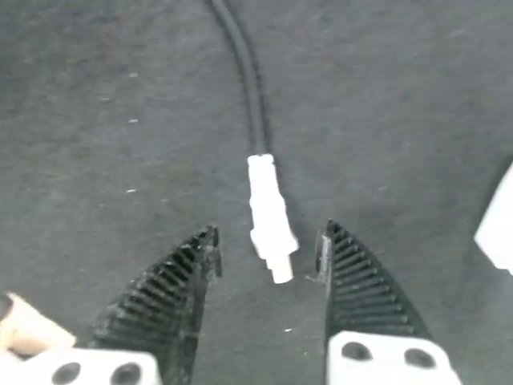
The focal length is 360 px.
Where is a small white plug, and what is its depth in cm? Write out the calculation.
Position in the image: (275, 242)
Endpoints: (253, 223), (286, 213)
Apparent span = sqrt((286 - 253)^2 + (223 - 213)^2) = 34 px
Real span ≈ 1.5 cm
Depth = focal length * real span / apparent span = 360 * 1.5 / 34 = 15.9 cm
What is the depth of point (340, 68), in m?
0.133
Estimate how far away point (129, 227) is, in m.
0.160
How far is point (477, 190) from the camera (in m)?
0.155
